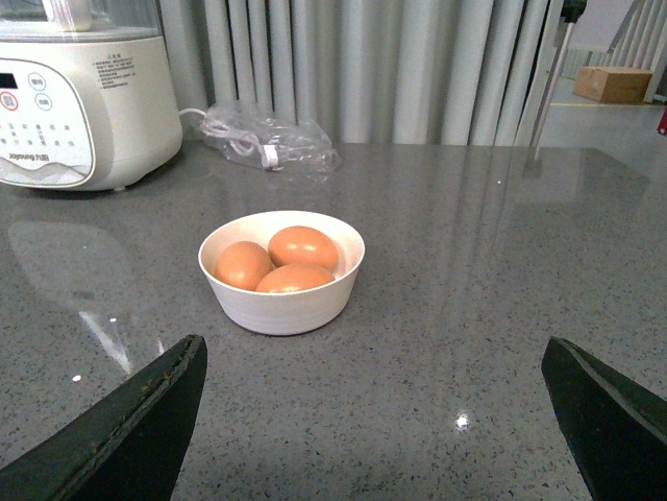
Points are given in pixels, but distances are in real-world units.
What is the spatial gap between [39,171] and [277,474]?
1.435 ft

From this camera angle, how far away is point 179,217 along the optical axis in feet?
1.48

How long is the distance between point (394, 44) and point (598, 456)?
68.1 centimetres

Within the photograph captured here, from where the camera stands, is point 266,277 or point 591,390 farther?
point 266,277

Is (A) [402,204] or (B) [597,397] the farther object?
(A) [402,204]

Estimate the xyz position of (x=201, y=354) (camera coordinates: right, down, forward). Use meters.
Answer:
(-0.031, 0.023, 0.098)

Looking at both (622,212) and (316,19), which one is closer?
(622,212)

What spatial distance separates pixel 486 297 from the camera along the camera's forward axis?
12.95 inches

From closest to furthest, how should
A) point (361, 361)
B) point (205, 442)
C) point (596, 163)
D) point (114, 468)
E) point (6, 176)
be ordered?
point (114, 468) → point (205, 442) → point (361, 361) → point (6, 176) → point (596, 163)

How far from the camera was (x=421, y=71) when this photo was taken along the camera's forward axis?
645 millimetres

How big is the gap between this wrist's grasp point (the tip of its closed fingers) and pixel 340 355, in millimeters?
178

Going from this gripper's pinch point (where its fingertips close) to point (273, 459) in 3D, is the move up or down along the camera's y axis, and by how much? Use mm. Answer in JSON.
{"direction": "down", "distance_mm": 81}

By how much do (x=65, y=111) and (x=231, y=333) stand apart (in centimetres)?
31.5

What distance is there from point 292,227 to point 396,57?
0.46 m

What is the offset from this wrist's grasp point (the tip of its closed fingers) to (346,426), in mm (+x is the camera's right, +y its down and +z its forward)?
(-1, 71, 126)

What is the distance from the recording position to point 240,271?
28.9 centimetres

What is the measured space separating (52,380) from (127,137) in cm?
30.8

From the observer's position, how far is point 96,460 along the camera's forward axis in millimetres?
61

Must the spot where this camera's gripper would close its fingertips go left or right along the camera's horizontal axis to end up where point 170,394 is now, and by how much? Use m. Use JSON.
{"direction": "left", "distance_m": 0.040}

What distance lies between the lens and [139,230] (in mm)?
424

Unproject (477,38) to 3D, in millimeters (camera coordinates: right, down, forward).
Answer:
(216, -327, 619)

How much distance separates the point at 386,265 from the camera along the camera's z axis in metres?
0.37

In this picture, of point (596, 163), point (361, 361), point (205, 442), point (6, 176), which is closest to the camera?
point (205, 442)

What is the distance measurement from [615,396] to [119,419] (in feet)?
0.29

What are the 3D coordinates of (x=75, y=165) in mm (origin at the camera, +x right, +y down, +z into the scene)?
(-283, -99, 450)

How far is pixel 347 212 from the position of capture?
1.534 ft

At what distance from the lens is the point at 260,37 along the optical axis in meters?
0.62
